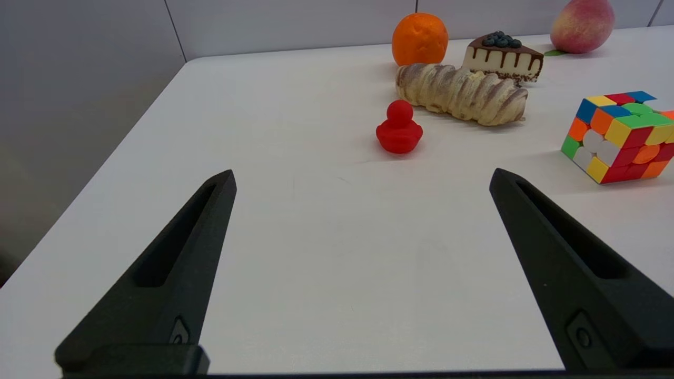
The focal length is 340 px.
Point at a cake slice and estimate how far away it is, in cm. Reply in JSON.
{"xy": [497, 54], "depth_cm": 42.6}
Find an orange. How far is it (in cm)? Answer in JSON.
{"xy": [419, 41], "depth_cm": 43.7}
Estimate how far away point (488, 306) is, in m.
0.210
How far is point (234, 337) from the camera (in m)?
0.205
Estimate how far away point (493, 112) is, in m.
0.349
